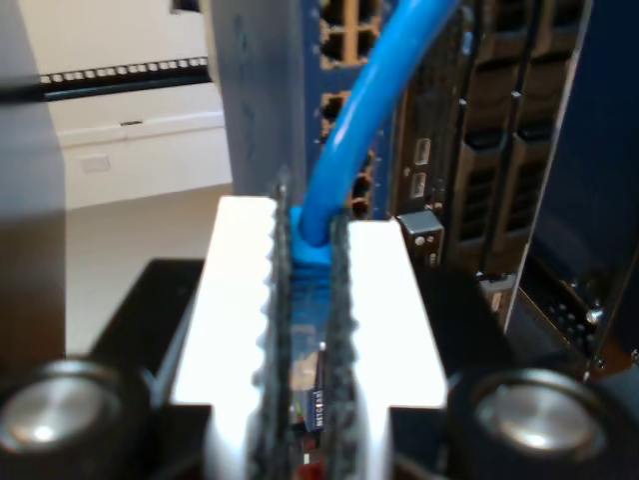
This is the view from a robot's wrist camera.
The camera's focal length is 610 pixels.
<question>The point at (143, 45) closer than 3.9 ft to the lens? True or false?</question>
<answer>false</answer>
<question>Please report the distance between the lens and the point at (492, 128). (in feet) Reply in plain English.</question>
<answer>1.0 ft from the camera.</answer>
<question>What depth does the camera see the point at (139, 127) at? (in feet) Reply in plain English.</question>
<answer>Somewhere near 9.2 ft.</answer>
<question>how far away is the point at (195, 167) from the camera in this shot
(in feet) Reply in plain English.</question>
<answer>9.9 ft, roughly.</answer>
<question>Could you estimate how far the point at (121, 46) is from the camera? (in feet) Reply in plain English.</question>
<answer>Depth: 8.8 ft.</answer>
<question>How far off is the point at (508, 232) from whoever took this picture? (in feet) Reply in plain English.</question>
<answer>The point at (508, 232) sits about 1.1 ft away.</answer>
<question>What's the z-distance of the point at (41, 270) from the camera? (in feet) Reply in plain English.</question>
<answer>The camera is 1.4 ft from the point at (41, 270).</answer>
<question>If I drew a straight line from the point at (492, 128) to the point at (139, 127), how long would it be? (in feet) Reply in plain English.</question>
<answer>~8.9 ft</answer>
